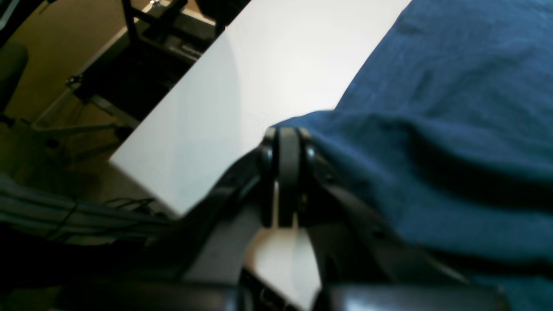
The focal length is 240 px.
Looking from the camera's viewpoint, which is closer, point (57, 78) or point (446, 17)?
point (446, 17)

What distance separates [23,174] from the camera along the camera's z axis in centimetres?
114.1

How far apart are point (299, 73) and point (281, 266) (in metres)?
0.19

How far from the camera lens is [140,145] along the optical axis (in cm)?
24.7

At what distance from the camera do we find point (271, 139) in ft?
0.35

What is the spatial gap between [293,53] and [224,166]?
0.15m

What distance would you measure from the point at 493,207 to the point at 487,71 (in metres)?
0.13

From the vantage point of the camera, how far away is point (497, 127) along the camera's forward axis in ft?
0.63

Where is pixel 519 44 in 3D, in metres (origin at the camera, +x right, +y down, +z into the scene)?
(0.227, -0.108, 0.218)

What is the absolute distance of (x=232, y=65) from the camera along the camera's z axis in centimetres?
27.0

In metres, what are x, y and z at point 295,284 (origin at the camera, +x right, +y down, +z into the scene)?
(0.010, 0.093, 0.172)

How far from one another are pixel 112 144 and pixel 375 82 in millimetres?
1361

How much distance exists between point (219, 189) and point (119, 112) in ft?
3.22

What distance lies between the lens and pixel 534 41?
0.22 metres

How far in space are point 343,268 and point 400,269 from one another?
2.2cm

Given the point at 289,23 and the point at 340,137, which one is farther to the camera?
the point at 289,23

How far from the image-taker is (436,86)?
0.705ft

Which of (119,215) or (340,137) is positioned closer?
(340,137)

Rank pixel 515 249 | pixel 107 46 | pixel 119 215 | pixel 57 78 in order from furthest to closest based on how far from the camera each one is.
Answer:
pixel 57 78 > pixel 107 46 > pixel 119 215 > pixel 515 249

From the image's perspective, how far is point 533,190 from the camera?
0.16 meters

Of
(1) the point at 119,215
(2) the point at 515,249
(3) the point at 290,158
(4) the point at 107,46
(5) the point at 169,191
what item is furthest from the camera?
(4) the point at 107,46

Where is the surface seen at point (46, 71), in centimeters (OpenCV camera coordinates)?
(-144.6, -53.3, 141.8)

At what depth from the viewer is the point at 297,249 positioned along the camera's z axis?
18.1 centimetres
